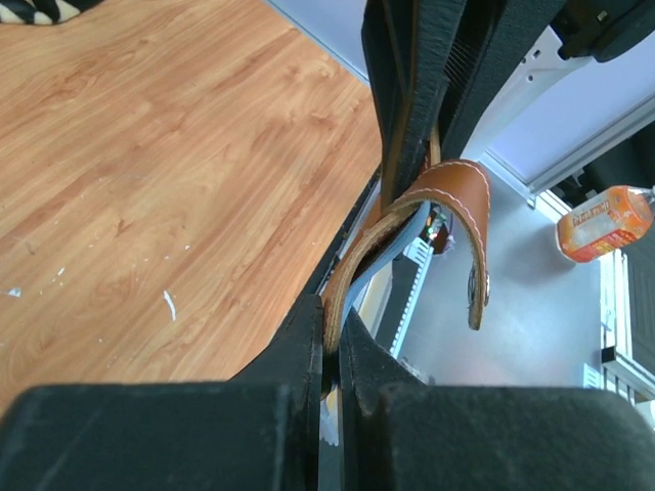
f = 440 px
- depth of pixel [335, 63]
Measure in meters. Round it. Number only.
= 0.79
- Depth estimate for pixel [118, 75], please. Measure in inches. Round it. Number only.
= 22
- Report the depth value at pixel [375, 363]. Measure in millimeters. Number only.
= 90
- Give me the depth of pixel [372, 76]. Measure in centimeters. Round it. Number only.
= 16
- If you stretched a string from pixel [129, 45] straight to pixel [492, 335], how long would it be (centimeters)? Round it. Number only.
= 66
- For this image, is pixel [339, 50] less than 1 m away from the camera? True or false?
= true
